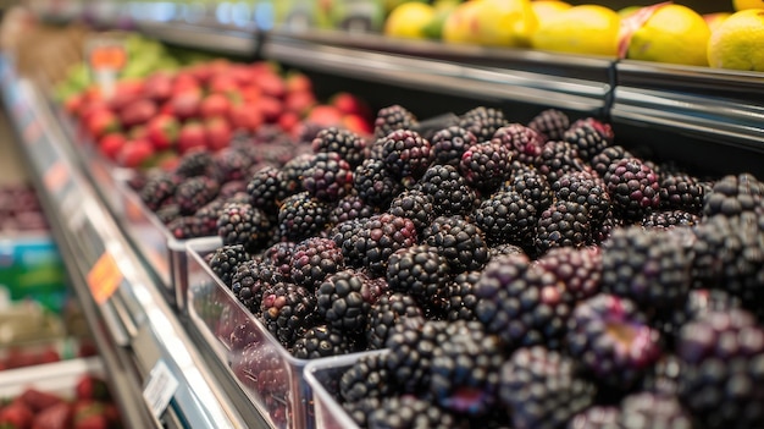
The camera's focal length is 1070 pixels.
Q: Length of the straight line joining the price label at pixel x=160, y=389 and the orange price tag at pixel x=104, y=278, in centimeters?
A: roughly 17.0 centimeters
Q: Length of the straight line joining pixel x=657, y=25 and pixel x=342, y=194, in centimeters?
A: roughly 19.3 centimeters
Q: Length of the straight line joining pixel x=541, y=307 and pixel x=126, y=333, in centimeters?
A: roughly 31.6 centimeters
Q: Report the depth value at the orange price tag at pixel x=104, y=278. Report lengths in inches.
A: roughly 27.6 inches
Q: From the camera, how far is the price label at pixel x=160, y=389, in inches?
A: roughly 21.8 inches
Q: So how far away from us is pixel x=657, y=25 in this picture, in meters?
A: roughly 0.577 meters
